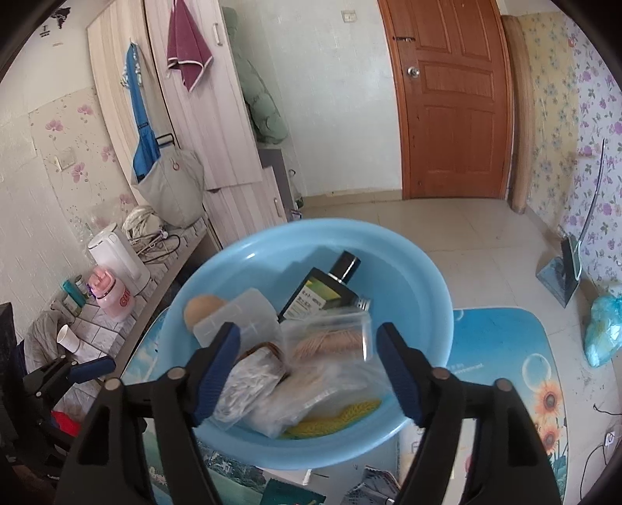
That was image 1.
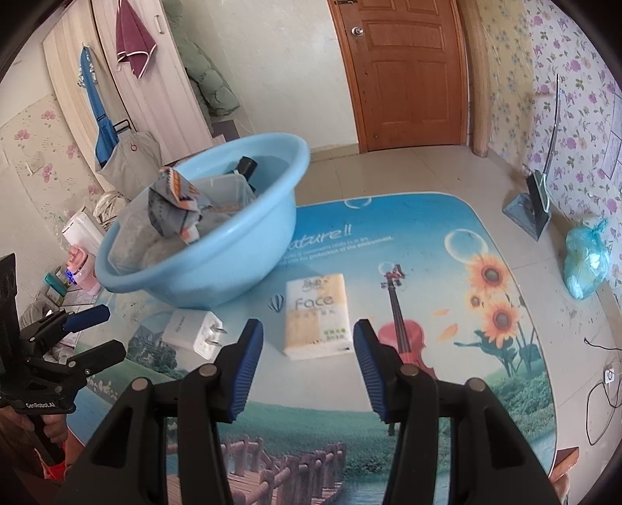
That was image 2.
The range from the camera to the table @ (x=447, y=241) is 205 millimetres.
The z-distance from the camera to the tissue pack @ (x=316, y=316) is 161 millimetres.
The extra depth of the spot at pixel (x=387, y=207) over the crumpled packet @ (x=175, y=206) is 131 millimetres.
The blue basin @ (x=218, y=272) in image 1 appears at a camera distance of 248 millimetres.
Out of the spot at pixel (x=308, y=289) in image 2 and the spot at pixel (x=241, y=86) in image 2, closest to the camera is the spot at pixel (x=308, y=289) in image 2.
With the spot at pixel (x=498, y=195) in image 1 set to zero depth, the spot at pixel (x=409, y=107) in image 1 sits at -210 millimetres.
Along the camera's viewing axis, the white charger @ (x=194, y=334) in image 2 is 168 millimetres out.
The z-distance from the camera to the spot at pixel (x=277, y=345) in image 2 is 175 millimetres.
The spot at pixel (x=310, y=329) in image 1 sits 141 millimetres from the camera.
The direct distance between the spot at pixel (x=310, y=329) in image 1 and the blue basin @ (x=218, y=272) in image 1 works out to 149 millimetres.
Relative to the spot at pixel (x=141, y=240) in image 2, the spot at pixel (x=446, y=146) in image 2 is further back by 1222 millimetres.
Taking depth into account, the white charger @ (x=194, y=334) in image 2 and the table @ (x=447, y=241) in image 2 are 241 millimetres apart.
